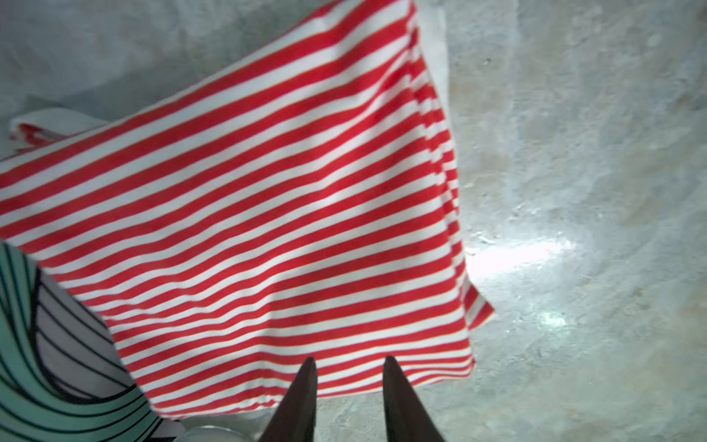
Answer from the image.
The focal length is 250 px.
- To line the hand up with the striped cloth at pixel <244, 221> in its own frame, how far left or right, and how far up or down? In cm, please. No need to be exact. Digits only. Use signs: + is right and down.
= [-5, -4]
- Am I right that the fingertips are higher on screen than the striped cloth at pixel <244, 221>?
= no
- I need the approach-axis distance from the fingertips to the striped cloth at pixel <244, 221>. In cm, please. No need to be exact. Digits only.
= 5
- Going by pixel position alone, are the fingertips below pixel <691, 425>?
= no
